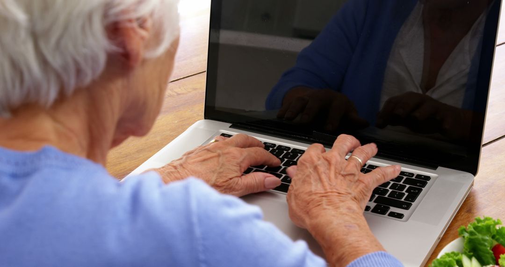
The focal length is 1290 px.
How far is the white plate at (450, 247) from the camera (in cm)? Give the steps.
Endpoints: (436, 258), (463, 238)
Physical size ≈ 3.1 cm
Size in pixels = √((463 − 436)² + (258 − 238)²) = 34 px
Depth = focal length × physical size / size in pixels = 1290 × 3.1 / 34 = 117.6 cm
